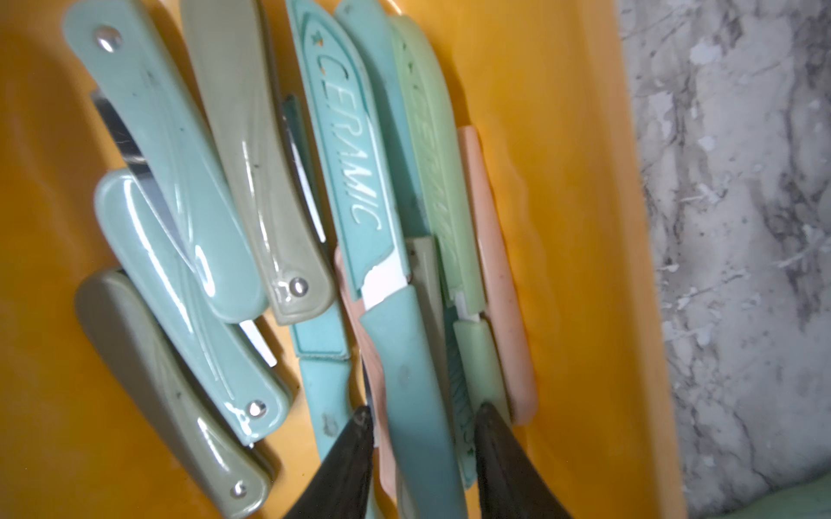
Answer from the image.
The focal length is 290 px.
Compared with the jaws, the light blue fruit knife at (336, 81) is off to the left.
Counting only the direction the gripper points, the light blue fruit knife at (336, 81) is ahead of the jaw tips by 0.032 metres.
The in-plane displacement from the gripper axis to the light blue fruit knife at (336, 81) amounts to 0.024 metres left and 0.093 metres up.
